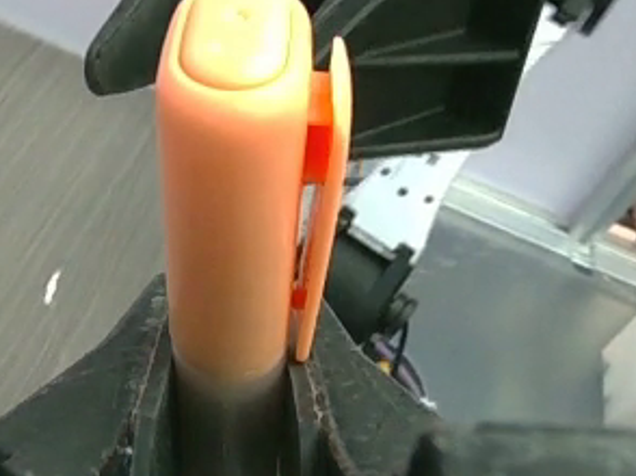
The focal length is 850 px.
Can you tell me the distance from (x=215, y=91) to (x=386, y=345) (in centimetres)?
63.8

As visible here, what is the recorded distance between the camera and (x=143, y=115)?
0.816m

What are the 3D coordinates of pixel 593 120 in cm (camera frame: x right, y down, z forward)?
(26.8, -11.6, 85.0)

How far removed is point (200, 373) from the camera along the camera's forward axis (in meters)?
0.100

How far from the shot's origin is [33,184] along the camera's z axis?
70.5 cm

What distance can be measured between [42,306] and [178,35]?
590mm

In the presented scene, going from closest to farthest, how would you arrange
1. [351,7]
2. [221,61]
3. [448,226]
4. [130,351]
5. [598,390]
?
[221,61]
[130,351]
[351,7]
[598,390]
[448,226]

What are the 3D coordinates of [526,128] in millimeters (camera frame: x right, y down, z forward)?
(208, -111, 870)

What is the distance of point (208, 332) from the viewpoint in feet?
0.309

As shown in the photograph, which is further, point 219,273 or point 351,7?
point 351,7

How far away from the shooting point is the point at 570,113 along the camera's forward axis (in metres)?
0.850

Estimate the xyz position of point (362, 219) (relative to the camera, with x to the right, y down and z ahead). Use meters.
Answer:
(0.028, -0.013, 0.573)

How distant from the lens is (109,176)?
74.5 cm

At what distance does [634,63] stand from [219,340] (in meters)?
0.789

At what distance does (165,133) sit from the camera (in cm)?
7.6

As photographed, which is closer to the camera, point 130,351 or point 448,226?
point 130,351

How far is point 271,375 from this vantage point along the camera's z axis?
0.103m

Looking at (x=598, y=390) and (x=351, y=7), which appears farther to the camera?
(x=598, y=390)

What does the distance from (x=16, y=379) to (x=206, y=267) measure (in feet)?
1.782

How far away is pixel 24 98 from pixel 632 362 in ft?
1.943

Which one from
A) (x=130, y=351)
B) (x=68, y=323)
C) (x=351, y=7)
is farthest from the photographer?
(x=68, y=323)

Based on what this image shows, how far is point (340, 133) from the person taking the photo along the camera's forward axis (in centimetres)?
8.5
